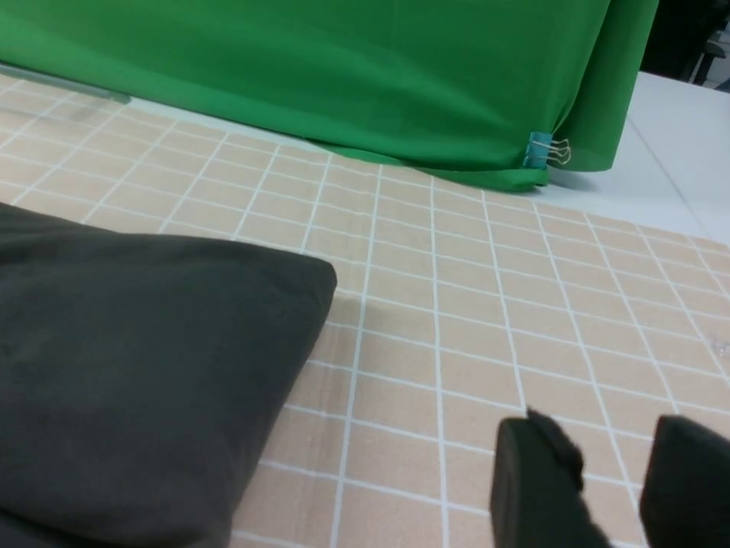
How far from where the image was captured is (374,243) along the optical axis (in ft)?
1.620

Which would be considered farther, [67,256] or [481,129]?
[481,129]

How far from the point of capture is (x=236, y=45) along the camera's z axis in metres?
0.625

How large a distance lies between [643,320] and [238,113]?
1.267 feet

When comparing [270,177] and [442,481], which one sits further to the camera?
[270,177]

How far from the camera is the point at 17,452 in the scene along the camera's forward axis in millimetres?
255

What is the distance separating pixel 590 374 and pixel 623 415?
3.3 cm

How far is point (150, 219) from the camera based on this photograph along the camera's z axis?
18.01 inches

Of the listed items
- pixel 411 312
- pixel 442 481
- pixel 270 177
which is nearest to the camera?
pixel 442 481

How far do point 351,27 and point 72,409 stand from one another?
442mm

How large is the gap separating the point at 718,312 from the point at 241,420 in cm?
38.0

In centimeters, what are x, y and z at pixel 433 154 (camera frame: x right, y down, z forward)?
(6.4, -11.2, 64.9)

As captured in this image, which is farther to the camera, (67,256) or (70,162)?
(70,162)

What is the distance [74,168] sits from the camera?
19.41 inches

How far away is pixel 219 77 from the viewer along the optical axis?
2.093 feet

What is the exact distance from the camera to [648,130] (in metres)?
0.911

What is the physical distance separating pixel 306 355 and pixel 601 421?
0.163m

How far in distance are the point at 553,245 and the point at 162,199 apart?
0.303 metres

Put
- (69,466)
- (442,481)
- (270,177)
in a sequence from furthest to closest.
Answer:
(270,177)
(442,481)
(69,466)

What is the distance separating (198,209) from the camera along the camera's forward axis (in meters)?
0.483

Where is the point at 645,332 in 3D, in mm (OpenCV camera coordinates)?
(187, 39, 469)

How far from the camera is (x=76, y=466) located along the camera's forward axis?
25.6 centimetres

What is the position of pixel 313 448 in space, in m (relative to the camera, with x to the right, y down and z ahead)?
(-0.024, 0.080, 0.315)
